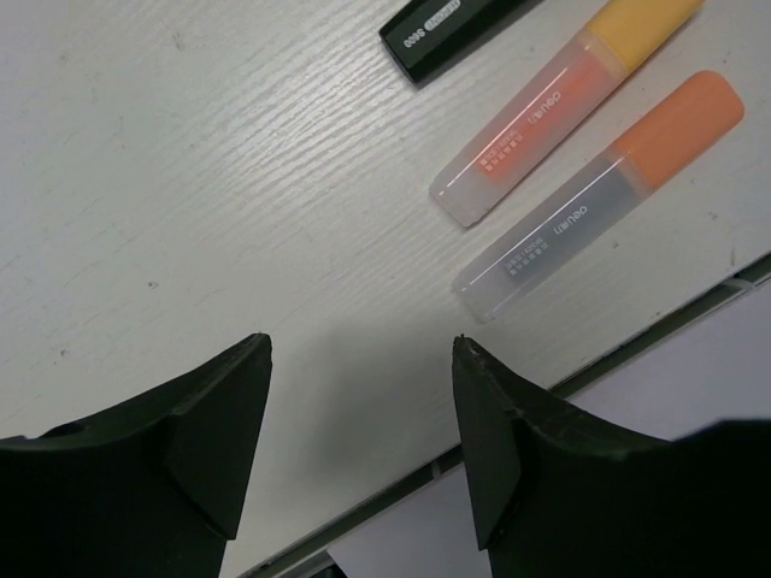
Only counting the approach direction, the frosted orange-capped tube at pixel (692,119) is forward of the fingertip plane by 69 millimetres.
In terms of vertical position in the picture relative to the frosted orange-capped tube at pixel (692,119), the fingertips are further down.
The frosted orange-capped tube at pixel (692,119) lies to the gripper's right.
